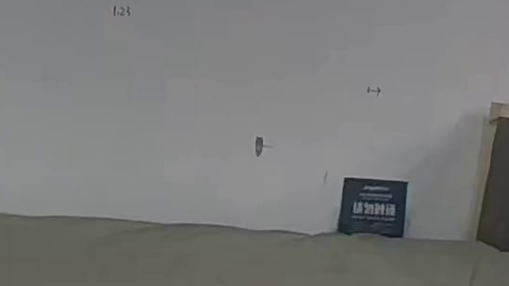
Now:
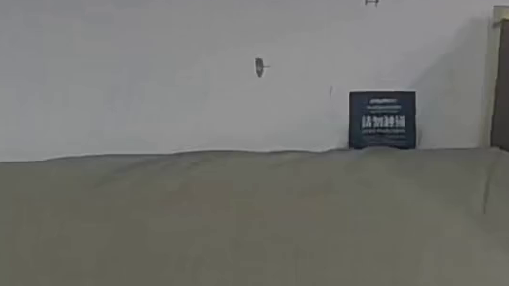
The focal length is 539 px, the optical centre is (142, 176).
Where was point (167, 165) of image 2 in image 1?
[160, 234]
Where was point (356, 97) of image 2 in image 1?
[350, 183]
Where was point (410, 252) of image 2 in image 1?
out of view
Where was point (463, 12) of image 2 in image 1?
[461, 108]
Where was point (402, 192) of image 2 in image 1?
[388, 281]
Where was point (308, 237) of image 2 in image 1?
out of view
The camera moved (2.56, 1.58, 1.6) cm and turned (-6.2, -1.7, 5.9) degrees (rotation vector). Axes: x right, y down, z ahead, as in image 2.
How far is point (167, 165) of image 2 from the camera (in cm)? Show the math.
In image 1: (160, 234)
Lens distortion: small
Without the rotation = (160, 234) rotated by (6.2, 1.7, -5.9) degrees = (179, 173)
Disparity in x = 179 - 167 = 12 px
Pixels from centre = 179 - 142 = 37 px
Depth = (focal length * move right - pixels from centre * move ahead) / disparity = (539 * 2.56 - 37 * 1.6) / 12 = (1379.84 - 59.2) / 12 = 1320.64 / 12 = 110.1 cm
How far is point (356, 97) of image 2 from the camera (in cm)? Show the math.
In image 1: (350, 183)
Lens distortion: too large to triangulate
Depth ≈ 120.8 cm
